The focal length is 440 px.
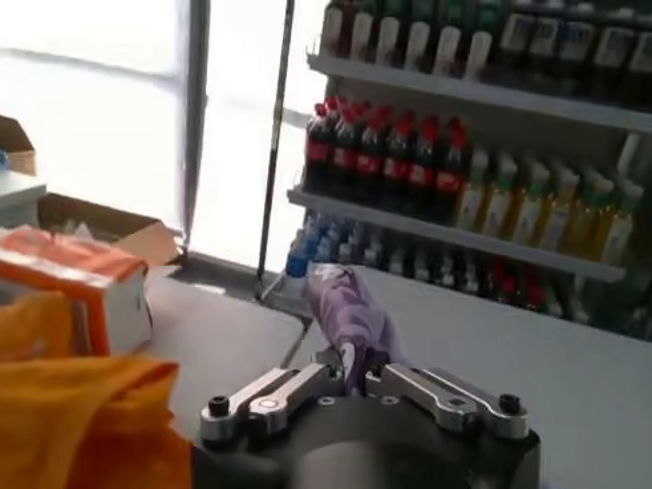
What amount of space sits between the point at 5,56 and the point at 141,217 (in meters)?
1.023

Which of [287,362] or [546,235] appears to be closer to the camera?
[287,362]

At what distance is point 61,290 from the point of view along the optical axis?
0.365 metres

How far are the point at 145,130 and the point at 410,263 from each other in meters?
1.472

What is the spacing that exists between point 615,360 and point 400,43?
871 millimetres

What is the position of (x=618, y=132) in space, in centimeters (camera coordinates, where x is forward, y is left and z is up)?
(129.9, -86.6, 33.2)

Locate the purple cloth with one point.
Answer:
[347,306]

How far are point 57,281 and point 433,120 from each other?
1117 mm

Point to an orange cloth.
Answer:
(25,397)

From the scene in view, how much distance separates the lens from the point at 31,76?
6.966 ft

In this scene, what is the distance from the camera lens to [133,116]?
6.780 feet

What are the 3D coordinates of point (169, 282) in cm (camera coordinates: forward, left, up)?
(57.0, 20.5, -4.9)

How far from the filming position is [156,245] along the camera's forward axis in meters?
1.964

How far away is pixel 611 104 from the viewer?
102.9 centimetres

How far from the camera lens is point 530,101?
1028mm

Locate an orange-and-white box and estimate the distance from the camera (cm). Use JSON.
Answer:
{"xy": [57, 282], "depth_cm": 36.4}

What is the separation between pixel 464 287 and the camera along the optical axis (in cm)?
122.1

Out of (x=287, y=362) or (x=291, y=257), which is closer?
(x=287, y=362)

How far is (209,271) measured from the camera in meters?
2.218

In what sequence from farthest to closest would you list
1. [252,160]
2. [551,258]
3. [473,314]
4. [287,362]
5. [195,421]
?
[252,160], [551,258], [473,314], [287,362], [195,421]
